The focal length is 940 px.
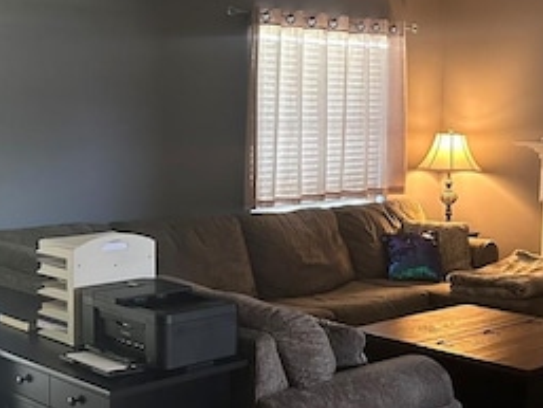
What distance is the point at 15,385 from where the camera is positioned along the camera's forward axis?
2.92 metres

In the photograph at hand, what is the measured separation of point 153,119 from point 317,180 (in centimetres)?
139

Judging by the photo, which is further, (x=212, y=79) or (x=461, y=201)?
(x=461, y=201)

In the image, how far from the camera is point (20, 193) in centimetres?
474

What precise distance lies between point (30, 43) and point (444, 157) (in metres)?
3.28

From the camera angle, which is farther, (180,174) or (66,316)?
(180,174)

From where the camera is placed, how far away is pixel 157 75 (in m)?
5.30

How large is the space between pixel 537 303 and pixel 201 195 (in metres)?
2.03

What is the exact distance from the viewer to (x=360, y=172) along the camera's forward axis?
6519mm

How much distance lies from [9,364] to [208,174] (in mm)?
2806

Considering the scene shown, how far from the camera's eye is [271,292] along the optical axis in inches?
216

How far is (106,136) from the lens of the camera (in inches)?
200

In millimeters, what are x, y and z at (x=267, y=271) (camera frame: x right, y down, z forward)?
(-25, 394, 5495)

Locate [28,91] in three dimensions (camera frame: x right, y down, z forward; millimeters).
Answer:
(-1224, -564, 4728)

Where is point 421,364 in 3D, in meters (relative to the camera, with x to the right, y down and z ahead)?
(0.53, 0.56, 3.32)

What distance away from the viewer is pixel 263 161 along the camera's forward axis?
5.91 metres

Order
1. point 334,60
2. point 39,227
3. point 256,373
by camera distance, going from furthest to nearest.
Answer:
1. point 334,60
2. point 39,227
3. point 256,373

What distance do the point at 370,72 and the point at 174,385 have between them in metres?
4.24

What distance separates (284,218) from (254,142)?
0.50 metres

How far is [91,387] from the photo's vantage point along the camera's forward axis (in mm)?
2549

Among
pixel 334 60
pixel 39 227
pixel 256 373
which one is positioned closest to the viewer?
pixel 256 373

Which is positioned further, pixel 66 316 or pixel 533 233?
pixel 533 233

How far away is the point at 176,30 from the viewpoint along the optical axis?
212 inches
